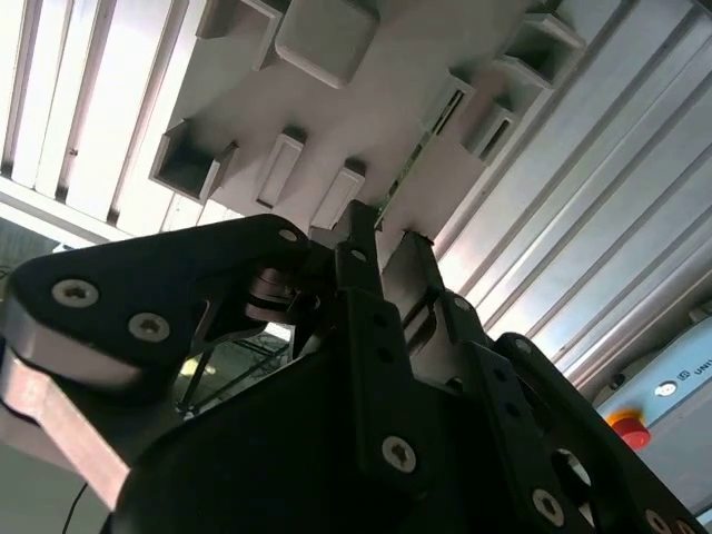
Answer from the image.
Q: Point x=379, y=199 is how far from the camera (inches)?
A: 12.7 in.
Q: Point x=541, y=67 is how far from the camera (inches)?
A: 10.6 in.
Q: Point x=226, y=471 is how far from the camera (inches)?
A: 2.3 in.
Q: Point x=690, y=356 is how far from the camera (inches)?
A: 14.0 in.
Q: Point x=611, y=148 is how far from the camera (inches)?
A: 12.2 in.
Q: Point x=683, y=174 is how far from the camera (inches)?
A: 12.5 in.
